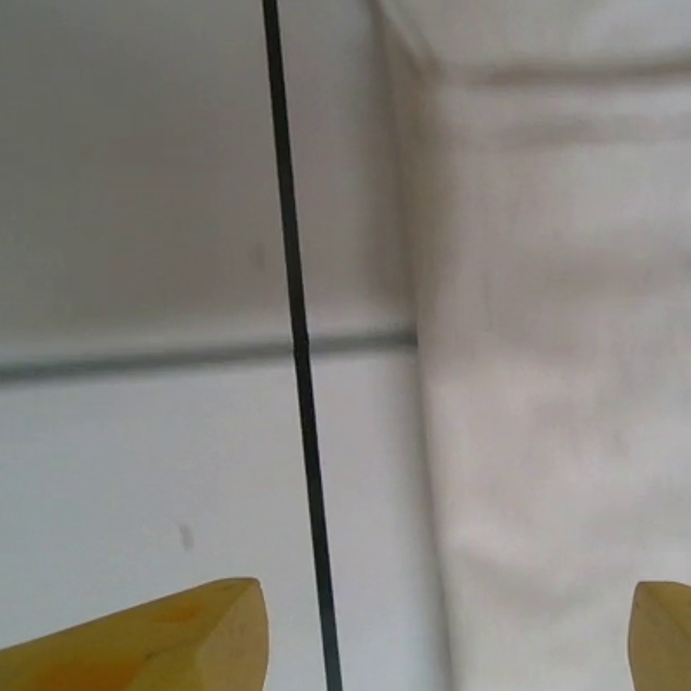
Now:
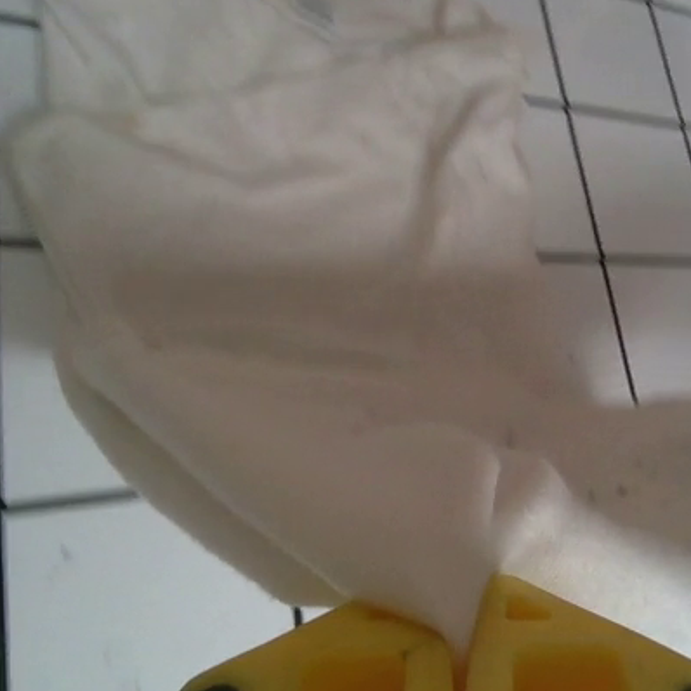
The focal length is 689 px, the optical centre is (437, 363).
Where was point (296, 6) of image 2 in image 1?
out of view
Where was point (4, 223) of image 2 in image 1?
[318, 313]
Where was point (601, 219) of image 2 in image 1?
out of view
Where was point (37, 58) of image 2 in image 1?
[344, 23]
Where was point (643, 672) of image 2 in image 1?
on the gripper
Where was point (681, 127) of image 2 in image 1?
out of view
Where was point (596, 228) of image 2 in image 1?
out of view
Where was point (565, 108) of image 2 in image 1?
out of view
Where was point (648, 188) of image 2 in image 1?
out of view
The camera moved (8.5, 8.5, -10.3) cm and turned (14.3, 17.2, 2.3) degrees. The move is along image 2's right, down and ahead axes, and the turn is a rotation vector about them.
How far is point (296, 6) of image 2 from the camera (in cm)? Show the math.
Match in image 1: out of view, so can't triangulate
Depth ≈ 34.8 cm
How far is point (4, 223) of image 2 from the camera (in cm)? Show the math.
Match in image 1: (318, 313)
Lens distortion: small
Without the rotation = (318, 313) rotated by (-14.3, -17.2, -2.3) degrees = (83, 502)
Parallax in y = 502 − 223 = 279 px
Pixels from centre = 502 − 363 = 139 px
Depth = (focal length × move down − pixels from centre × move ahead) ÷ parallax = (689 × 8.5 − 139 × (-10.3)) ÷ 279 = (5856.5 − (-1431.7)) ÷ 279 = 7288.2 ÷ 279 = 26.1 cm
